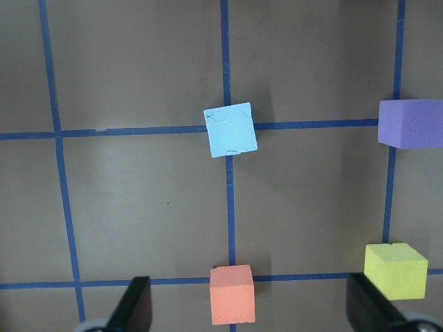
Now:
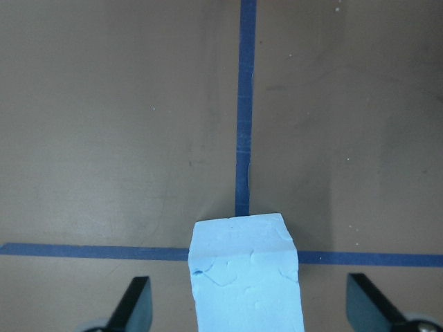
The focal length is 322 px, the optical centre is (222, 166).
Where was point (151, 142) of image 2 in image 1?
[180, 70]
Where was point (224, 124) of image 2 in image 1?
[216, 58]
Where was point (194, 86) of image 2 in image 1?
[200, 40]
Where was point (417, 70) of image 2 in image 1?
[306, 26]
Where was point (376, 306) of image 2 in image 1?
on the gripper
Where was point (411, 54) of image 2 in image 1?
[303, 18]
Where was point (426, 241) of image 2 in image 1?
[321, 113]
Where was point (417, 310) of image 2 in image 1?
[320, 152]
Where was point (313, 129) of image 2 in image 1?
[259, 58]
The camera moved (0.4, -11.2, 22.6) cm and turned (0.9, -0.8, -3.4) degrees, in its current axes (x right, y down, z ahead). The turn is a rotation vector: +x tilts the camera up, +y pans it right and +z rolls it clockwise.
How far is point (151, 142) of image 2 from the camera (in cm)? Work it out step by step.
Match in image 1: (180, 70)
Lens distortion: small
Corrected for the turn = (180, 70) rotated by (-0.9, 0.8, 3.4) degrees = (190, 73)
Shift in y = 73 - 142 = -69 px
Pixels from centre = 73 - 166 = -93 px
Depth = (focal length * move down - pixels from centre * move ahead) / shift = (322 * (-11.2) - (-93) * 22.6) / (-69) = (-3606.4 - (-2101.8)) / (-69) = -1504.6 / (-69) = 21.8 cm
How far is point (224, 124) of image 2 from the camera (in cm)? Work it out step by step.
Match in image 1: (216, 58)
Lens distortion: small
Corrected for the turn = (216, 58) rotated by (-0.9, 0.8, 3.4) degrees = (227, 64)
Shift in y = 64 - 124 = -60 px
Pixels from centre = 64 - 166 = -102 px
Depth = (focal length * move down - pixels from centre * move ahead) / shift = (322 * (-11.2) - (-102) * 22.6) / (-60) = (-3606.4 - (-2305.2)) / (-60) = -1301.2 / (-60) = 21.7 cm
